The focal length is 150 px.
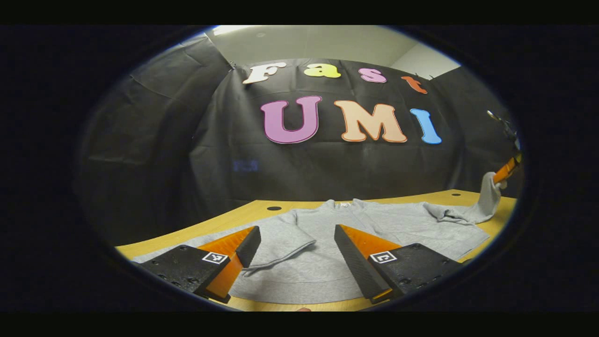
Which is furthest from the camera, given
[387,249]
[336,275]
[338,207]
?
[338,207]

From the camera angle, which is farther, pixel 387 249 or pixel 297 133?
pixel 297 133

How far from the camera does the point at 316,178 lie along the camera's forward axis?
64.0 cm

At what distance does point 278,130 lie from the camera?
2.081 feet

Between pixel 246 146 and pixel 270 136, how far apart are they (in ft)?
0.420

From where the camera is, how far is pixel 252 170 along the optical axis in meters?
0.656

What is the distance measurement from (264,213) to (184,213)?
48.5 centimetres

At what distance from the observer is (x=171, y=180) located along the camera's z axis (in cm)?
50.1

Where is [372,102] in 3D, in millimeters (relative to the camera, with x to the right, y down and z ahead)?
(375, -405, 628)

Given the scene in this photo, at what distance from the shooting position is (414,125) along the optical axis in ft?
1.869

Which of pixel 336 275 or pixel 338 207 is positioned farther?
pixel 338 207

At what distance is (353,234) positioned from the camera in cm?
11.3

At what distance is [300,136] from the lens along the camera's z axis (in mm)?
629

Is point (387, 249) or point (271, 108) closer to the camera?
point (387, 249)

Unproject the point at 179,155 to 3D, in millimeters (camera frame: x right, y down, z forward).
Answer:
(-567, -86, 543)

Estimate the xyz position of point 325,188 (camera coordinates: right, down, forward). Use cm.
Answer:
(11.6, 8.3, 63.8)

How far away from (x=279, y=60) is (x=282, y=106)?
443mm

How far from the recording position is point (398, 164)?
0.602 m

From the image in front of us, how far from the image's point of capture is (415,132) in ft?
1.861

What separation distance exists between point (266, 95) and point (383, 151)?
65.0 centimetres

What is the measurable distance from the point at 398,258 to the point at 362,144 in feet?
2.089

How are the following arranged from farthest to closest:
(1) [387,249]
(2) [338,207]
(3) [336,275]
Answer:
(2) [338,207]
(3) [336,275]
(1) [387,249]

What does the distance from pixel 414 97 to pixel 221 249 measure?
3.348 ft
